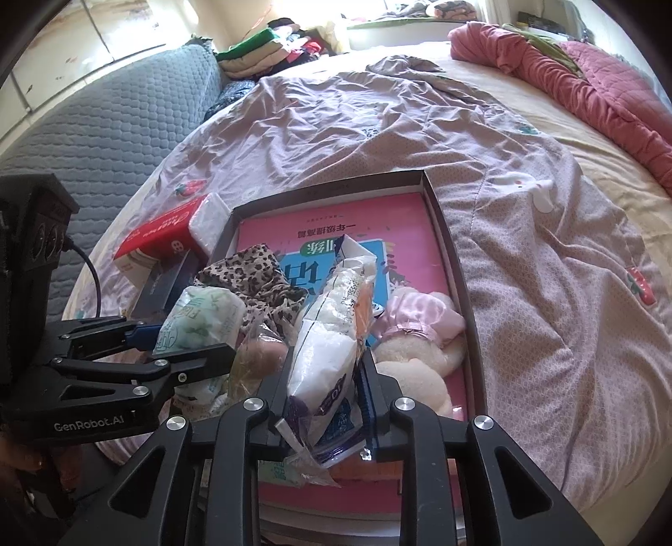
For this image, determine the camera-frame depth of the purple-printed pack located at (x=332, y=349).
Approx. 91 mm
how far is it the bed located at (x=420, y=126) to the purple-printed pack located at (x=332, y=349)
Approx. 400 mm
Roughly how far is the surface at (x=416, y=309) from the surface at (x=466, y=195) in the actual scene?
Approx. 164 mm
